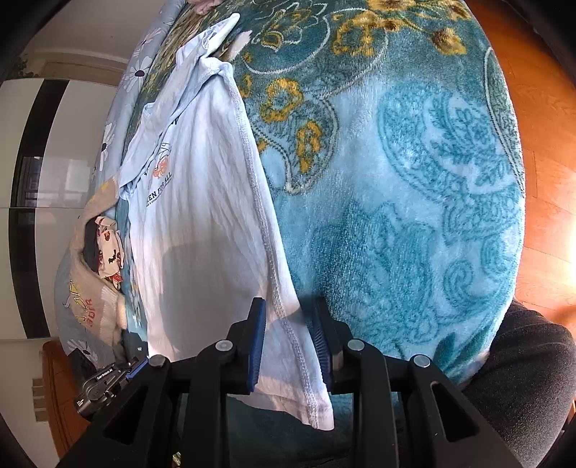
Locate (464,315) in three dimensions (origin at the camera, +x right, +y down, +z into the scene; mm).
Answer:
(85, 33, 77)

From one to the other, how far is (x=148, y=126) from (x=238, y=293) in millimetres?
314

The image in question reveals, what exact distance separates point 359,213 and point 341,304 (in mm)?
48

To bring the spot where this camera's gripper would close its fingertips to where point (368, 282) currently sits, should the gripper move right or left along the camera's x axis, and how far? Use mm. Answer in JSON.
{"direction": "right", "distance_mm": 39}

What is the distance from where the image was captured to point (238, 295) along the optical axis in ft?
0.516

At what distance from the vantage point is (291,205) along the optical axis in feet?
0.436

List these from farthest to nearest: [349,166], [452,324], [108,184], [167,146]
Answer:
[108,184] → [167,146] → [349,166] → [452,324]

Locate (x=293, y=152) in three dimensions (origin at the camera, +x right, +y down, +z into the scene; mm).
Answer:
(4, -60, 131)

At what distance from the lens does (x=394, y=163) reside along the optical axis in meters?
0.095

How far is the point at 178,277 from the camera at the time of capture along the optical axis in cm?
21.4

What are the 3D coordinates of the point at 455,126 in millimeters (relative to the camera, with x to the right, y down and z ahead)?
(85, -61, 74)

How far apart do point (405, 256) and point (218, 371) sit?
0.092m

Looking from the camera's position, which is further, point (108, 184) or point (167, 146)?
point (108, 184)

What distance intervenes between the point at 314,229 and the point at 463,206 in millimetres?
82

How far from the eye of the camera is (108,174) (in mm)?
464

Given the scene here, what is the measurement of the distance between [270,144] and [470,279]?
14.5cm

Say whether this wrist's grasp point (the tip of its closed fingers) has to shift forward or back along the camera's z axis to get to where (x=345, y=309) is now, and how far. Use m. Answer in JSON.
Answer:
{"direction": "back", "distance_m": 0.019}

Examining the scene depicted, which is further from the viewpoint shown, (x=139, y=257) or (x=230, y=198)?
(x=139, y=257)

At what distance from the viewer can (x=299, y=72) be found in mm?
124

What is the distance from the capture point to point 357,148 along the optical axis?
105 mm

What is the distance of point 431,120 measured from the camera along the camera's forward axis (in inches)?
3.20

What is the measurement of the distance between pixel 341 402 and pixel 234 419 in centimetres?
14.9

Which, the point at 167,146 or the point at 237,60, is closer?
the point at 237,60

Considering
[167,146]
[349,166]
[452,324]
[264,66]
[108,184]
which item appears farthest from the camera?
[108,184]

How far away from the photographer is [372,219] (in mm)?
103

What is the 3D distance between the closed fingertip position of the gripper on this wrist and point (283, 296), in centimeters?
0.8

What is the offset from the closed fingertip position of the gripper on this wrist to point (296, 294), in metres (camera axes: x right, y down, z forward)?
(0.004, -0.008, 0.001)
